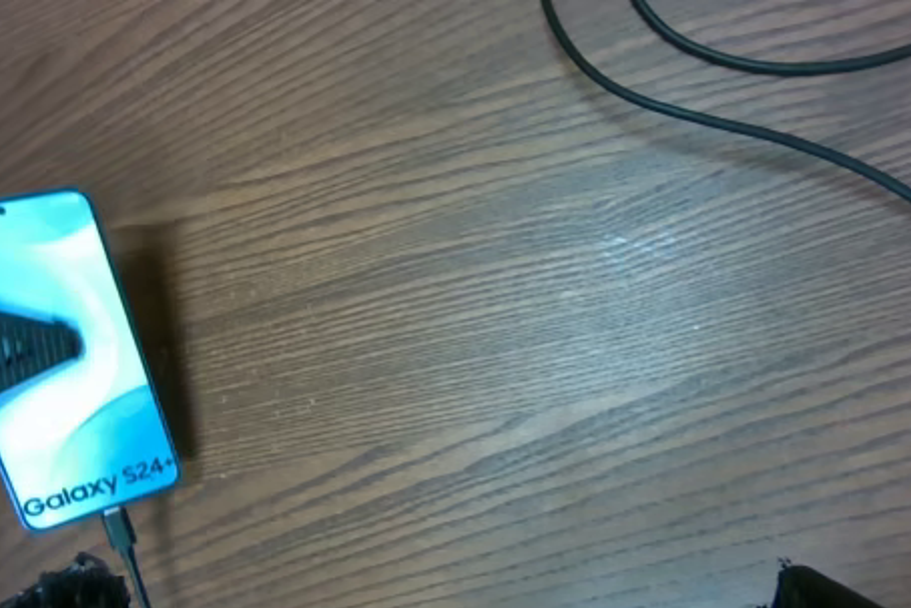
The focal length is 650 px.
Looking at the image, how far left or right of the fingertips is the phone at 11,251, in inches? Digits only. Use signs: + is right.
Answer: -8.0
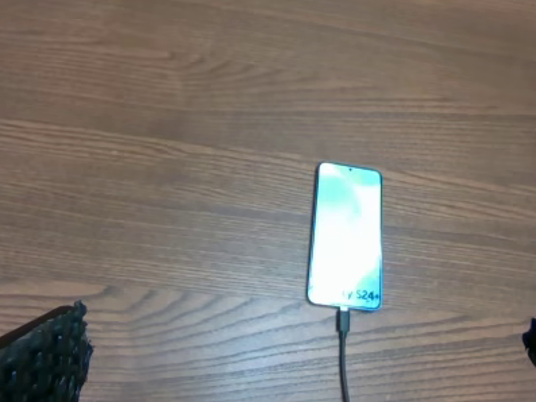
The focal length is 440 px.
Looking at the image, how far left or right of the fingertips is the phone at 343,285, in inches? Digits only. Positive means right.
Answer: +1.8
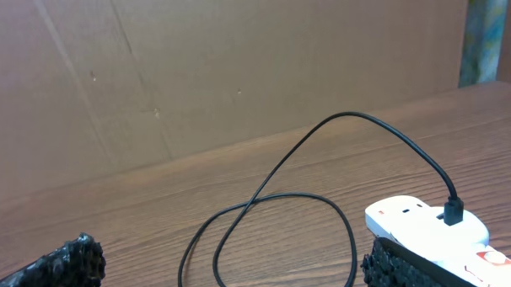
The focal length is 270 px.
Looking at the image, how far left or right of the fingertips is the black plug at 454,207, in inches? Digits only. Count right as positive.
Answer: +7.0
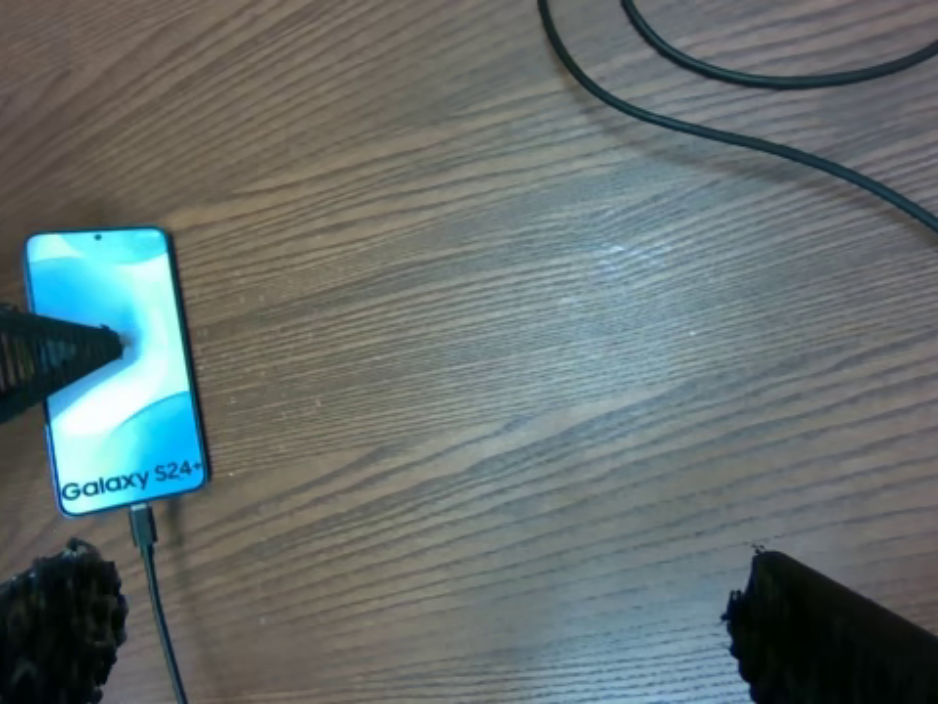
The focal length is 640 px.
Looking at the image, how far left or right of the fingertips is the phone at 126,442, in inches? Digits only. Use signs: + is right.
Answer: -7.0
